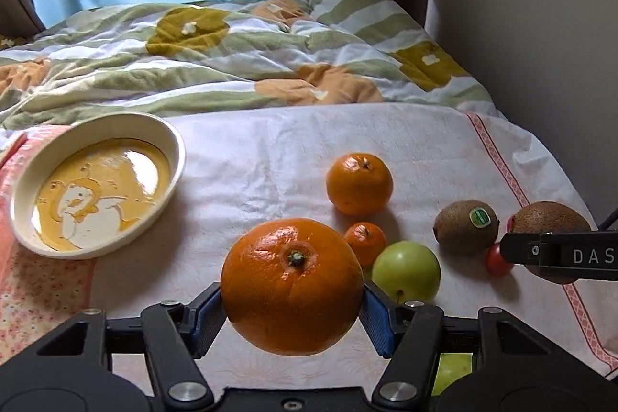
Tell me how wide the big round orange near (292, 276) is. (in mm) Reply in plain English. Something like 51 mm.
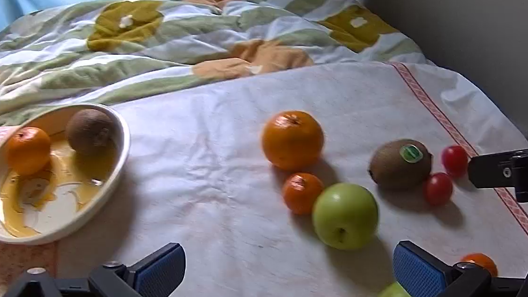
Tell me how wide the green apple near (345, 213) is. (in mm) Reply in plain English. Something like 52 mm.
